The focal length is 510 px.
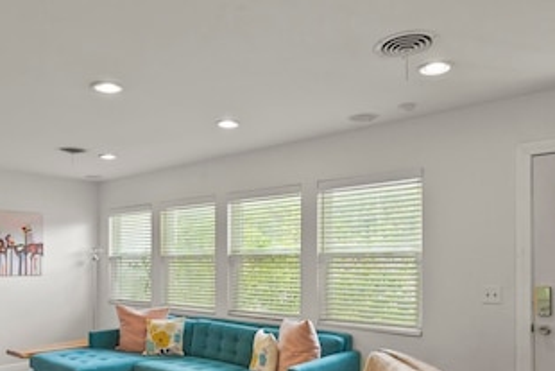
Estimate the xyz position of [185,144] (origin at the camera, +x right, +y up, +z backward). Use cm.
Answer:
(-87, 36, -477)

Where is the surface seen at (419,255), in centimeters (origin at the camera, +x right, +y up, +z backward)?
(106, -55, -398)

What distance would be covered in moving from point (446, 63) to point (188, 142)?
2.40m

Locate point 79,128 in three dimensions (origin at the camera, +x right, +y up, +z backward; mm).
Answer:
(-1607, 450, -4094)

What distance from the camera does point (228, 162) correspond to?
531 cm

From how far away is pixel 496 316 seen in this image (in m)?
3.58

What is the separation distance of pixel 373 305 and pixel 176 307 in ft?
8.02

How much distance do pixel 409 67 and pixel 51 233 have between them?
484cm

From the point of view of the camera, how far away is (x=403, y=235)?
4105 millimetres

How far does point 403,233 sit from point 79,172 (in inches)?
155

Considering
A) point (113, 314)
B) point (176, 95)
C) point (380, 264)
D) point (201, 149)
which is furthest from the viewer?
point (113, 314)

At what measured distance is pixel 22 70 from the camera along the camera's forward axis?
9.52 ft

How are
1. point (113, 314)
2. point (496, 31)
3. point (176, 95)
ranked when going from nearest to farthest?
point (496, 31), point (176, 95), point (113, 314)

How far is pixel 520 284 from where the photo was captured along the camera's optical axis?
3.50 meters

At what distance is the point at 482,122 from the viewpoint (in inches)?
151

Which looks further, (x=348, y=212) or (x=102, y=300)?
(x=102, y=300)

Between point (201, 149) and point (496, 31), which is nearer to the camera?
point (496, 31)

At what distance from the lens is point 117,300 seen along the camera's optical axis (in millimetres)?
6369

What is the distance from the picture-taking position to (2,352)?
549cm

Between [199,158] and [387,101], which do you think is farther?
[199,158]

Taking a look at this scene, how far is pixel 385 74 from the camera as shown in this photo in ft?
10.5

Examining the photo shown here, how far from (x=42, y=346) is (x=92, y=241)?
172 centimetres

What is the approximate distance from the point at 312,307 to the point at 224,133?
1.69 metres
